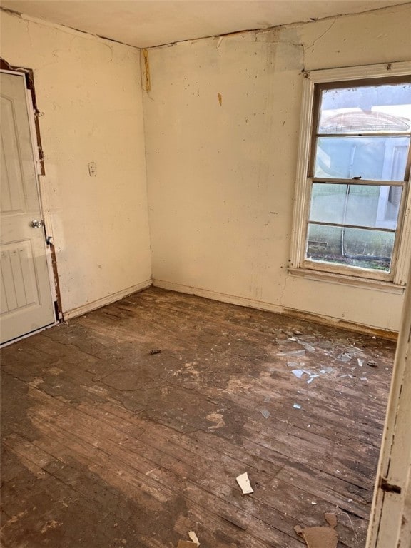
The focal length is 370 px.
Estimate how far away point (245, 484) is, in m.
1.843
